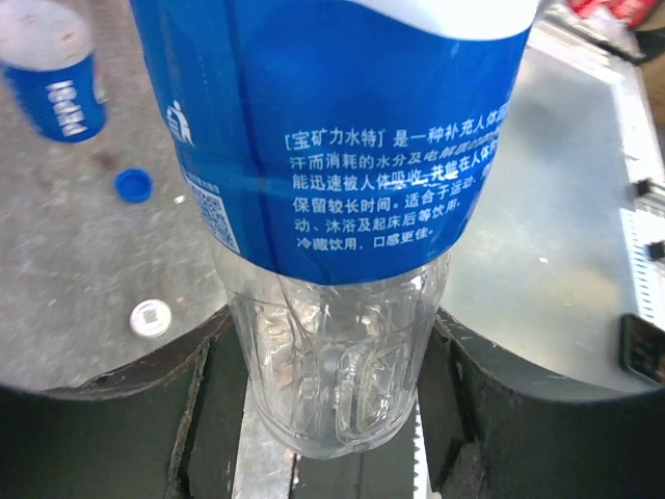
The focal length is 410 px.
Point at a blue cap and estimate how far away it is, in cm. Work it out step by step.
Position in the image: (132, 182)
Endpoints: (134, 168), (134, 202)
Size in the image = 202 − 168 = 34 px
True size ≈ 3.3 cm
Depth = focal length × true size ÷ size in the image = 410 × 3.3 ÷ 34 = 39.8 cm
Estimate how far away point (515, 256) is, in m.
0.518
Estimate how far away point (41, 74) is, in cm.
24.6
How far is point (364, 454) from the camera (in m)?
0.366
